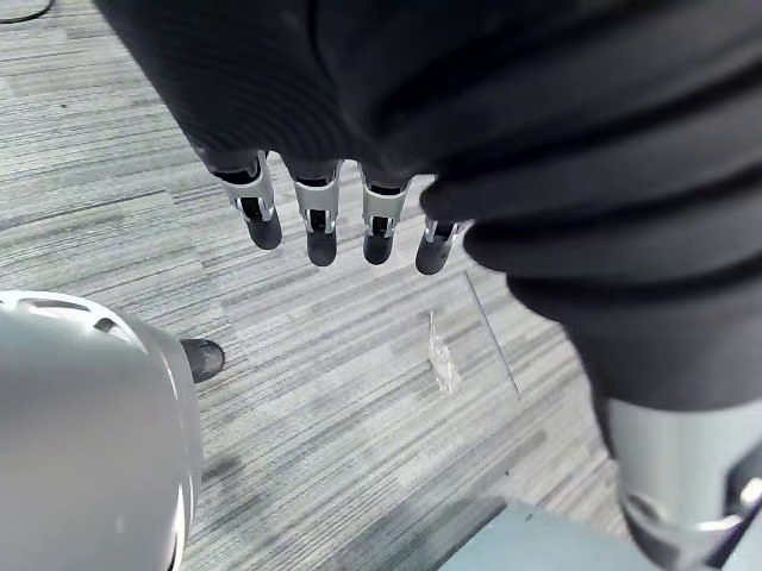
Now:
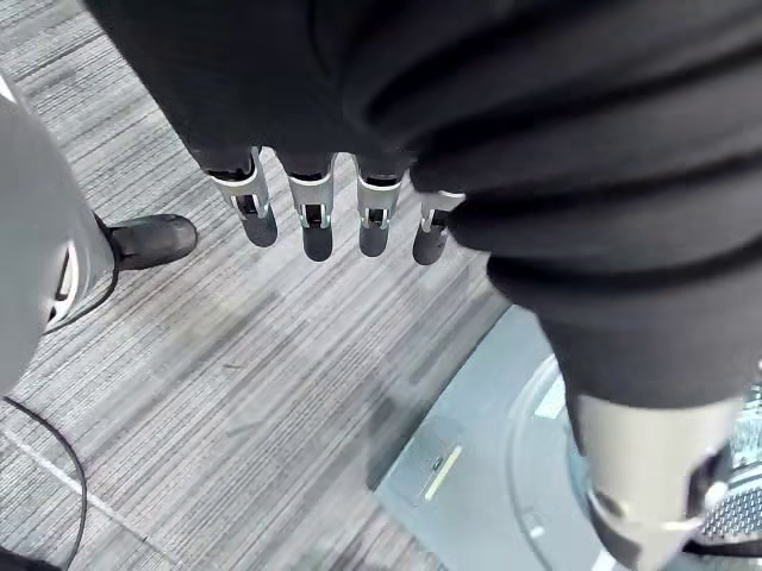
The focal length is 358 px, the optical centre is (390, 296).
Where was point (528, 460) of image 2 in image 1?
out of view
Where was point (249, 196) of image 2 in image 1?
on the gripper
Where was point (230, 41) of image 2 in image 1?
on the gripper
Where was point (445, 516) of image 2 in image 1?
out of view
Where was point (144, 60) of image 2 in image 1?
on the gripper
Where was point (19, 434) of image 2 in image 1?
out of view
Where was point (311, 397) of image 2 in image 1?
out of view
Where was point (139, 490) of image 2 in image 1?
out of view
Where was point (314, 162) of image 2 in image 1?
on the gripper
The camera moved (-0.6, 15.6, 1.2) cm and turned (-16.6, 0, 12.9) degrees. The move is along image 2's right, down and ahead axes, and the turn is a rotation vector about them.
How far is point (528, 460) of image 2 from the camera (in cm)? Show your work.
Match in image 1: out of view, so can't triangulate
Depth by eye ~ 46.4 cm
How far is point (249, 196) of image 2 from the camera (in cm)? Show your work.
Match in image 1: it moves with the camera, so can't triangulate
Depth by eye ~ 13.4 cm
